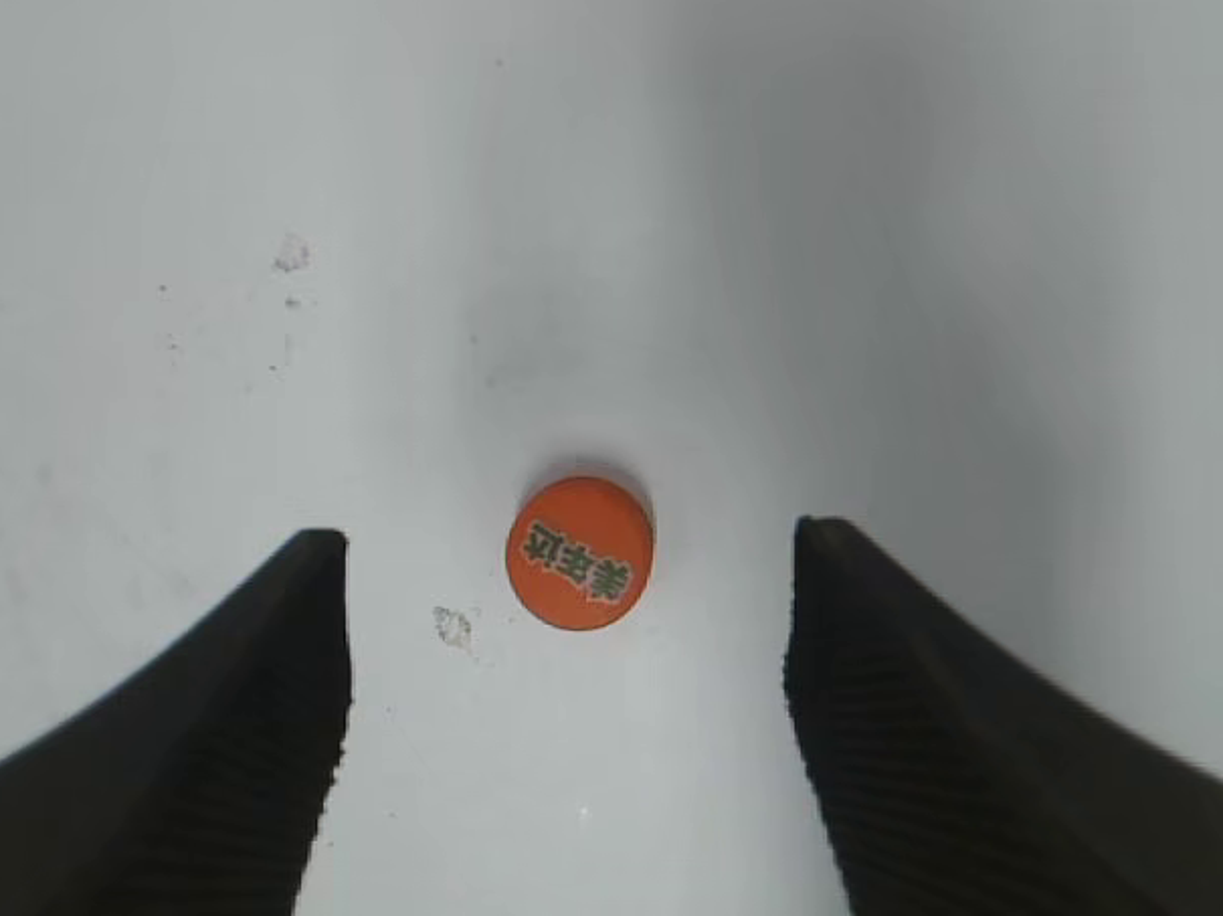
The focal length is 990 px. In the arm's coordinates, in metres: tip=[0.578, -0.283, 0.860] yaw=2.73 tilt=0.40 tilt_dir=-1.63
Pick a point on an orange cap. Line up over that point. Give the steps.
Orange cap: at (579, 557)
Spot straight below the gripper: (614, 509)
Error right in the image ≈ -0.007 m
Error up in the image ≈ -0.009 m
Image right, in the arm's axes = (cos(yaw), sin(yaw)) = (cos(2.73), sin(2.73)) = (-0.916, 0.400)
Image up, in the arm's axes = (-sin(yaw), cos(yaw)) = (-0.400, -0.916)
Move = error right * image right + error up * image up = -0.007 * (-0.916, 0.400) + (-0.009) * (-0.400, -0.916) = (0.010, 0.005) m
Target = tip + move = (0.578, -0.283) + (0.010, 0.005) = (0.588, -0.278) m
Length of the move = sqrt(0.010^2 + 0.005^2) = 0.011 m
Lined up to begin with (within 0.02 m)? 0.011 < 0.02, so yes
